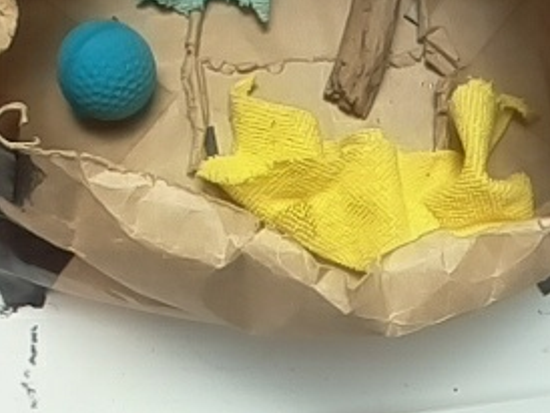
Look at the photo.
In this image, the depth of the spot at pixel (81, 167) is roughly 19.7 centimetres.
The picture puts the spot at pixel (484, 171) at a depth of 28.5 centimetres.
A straight line from the spot at pixel (81, 167) to the spot at pixel (89, 317) would be 12.4 centimetres long.
The actual distance between the spot at pixel (510, 315) and the spot at pixel (280, 213) is close to 12.1 centimetres.
The spot at pixel (280, 213) appears at a camera distance of 27.9 centimetres.
Relative to the camera, the spot at pixel (510, 315) sits at a depth of 30.6 centimetres.
The camera sees the spot at pixel (89, 317) at a depth of 30.1 centimetres.
